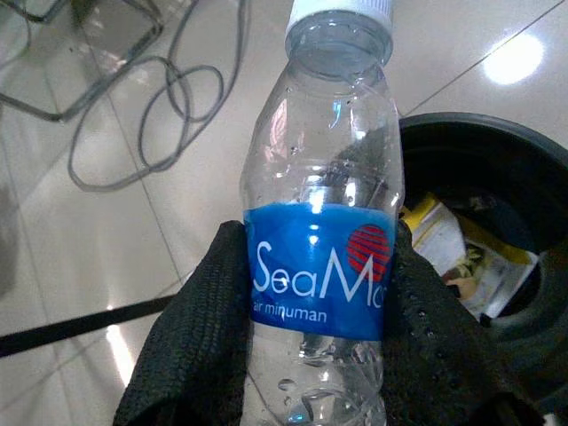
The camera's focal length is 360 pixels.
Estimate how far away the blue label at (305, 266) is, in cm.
7.6
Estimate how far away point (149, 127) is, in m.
0.841
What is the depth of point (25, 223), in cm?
111.7
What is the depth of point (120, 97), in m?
0.900
